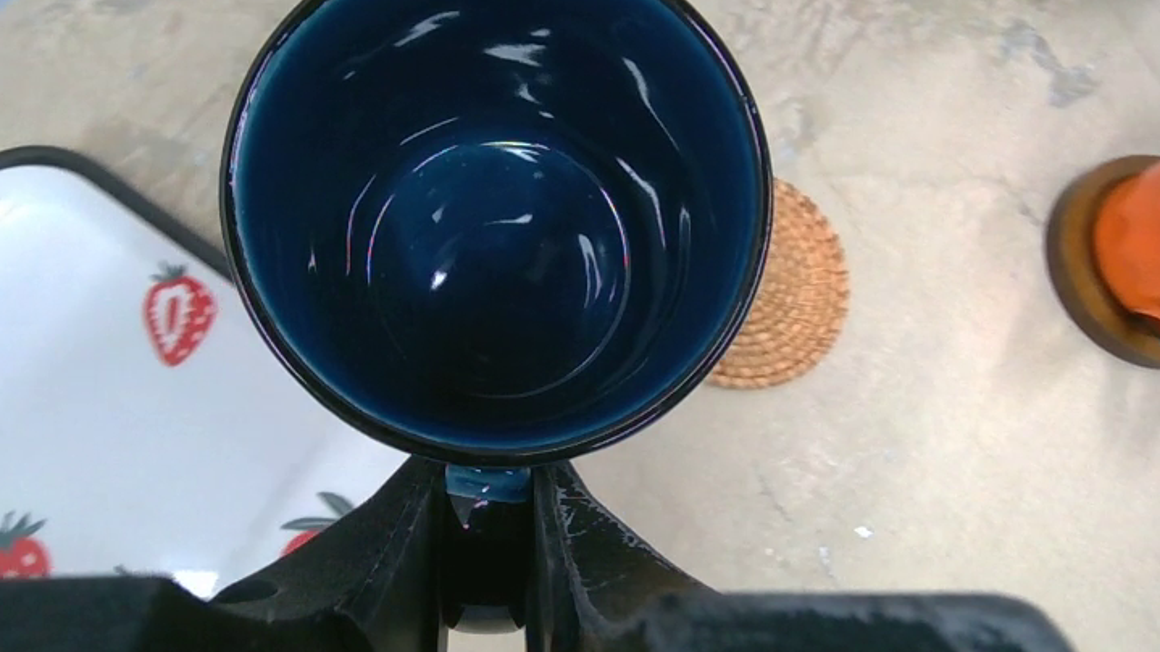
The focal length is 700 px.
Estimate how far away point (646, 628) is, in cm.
3.3
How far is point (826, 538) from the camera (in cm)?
30.6
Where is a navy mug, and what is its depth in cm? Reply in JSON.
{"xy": [497, 168], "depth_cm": 16.1}
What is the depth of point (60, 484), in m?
0.28
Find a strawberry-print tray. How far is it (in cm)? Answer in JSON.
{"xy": [84, 434], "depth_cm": 28.6}
